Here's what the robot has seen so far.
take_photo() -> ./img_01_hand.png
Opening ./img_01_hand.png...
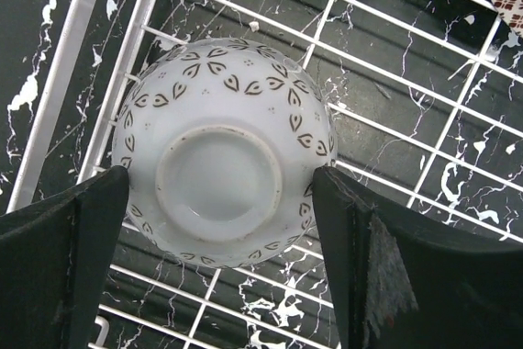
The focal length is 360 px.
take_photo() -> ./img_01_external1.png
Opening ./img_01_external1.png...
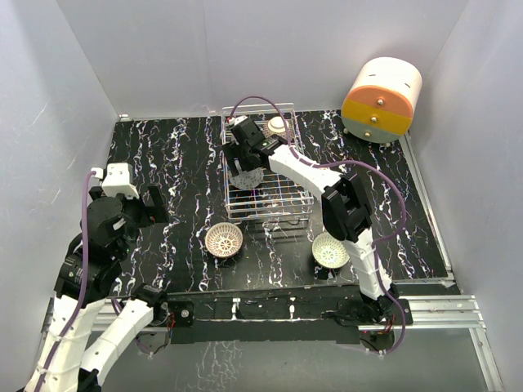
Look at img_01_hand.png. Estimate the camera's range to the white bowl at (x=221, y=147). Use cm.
About 13.1 centimetres
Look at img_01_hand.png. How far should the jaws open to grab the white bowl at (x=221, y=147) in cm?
About 9.4 centimetres
